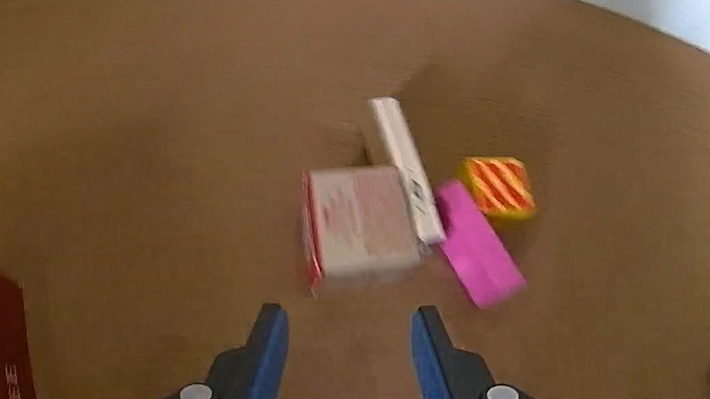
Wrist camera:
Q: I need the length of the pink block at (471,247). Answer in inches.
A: 2.5in
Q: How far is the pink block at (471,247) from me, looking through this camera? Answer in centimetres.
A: 19.9cm
